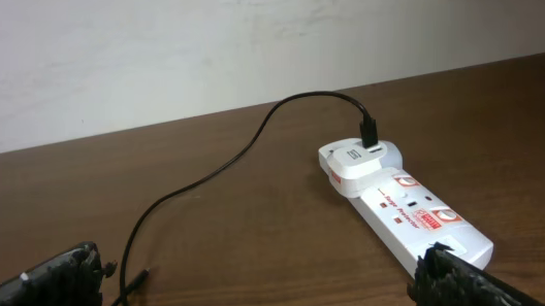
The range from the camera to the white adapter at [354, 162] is 13 in.
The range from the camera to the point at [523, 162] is 15 in.
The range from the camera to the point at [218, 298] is 11 in.
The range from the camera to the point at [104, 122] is 25 in.
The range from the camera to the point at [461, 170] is 15 in.
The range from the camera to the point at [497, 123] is 17 in.
